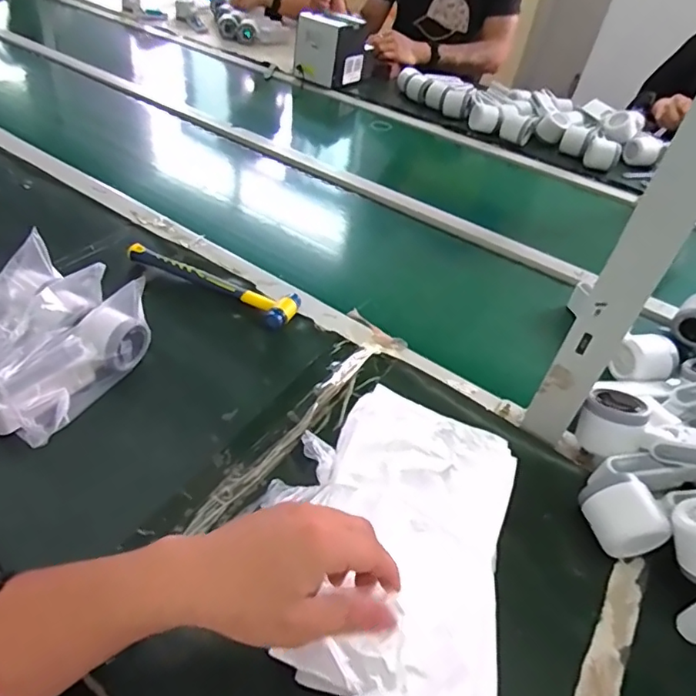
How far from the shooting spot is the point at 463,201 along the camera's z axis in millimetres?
2135

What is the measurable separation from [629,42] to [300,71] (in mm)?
1567

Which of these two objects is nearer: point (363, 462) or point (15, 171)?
point (363, 462)

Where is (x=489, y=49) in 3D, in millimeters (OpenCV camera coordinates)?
(394, -835, 1489)

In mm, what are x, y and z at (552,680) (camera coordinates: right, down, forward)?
(151, 247, 432)

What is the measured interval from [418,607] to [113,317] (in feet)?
1.291

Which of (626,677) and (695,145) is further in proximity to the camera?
(626,677)

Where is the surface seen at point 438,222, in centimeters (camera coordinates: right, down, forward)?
(15.1, -21.1, 90.8)

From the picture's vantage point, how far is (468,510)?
465mm

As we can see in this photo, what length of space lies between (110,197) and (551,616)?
787 millimetres

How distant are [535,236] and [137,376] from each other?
6.297 ft

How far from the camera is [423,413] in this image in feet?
1.681

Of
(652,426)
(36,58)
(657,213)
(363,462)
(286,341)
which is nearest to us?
(657,213)

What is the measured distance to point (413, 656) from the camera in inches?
15.03

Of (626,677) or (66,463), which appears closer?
(626,677)

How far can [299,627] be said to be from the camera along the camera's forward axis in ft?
1.026

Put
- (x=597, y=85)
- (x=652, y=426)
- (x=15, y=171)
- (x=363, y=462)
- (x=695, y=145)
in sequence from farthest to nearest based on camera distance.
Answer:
(x=597, y=85)
(x=15, y=171)
(x=652, y=426)
(x=363, y=462)
(x=695, y=145)

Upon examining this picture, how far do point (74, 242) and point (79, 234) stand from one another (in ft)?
0.096

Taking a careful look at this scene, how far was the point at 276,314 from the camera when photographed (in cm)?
65.4

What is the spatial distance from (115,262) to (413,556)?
53.5 cm

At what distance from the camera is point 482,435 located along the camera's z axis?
511 mm

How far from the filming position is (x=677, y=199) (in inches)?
15.43

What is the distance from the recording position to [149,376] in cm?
58.2
